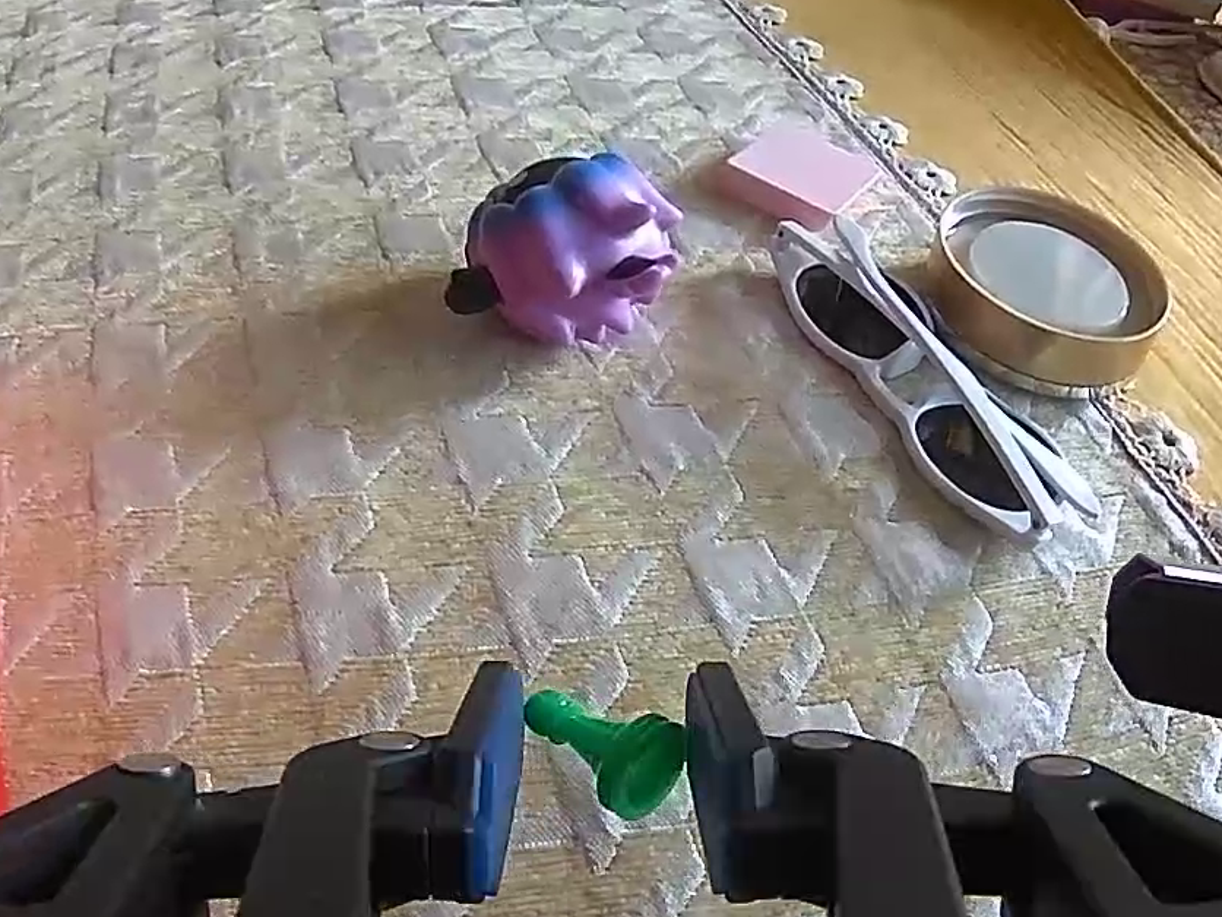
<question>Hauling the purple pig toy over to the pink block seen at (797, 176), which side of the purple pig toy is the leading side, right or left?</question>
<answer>Right</answer>
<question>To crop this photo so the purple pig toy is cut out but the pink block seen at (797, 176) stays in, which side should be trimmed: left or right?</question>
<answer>Left</answer>
